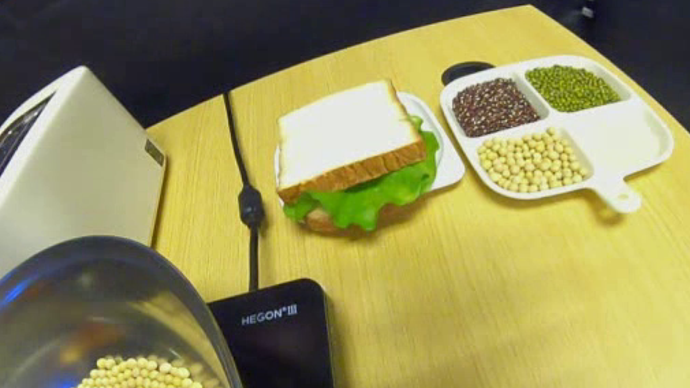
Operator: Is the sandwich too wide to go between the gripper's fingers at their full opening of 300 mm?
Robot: No
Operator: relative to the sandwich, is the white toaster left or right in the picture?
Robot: Left
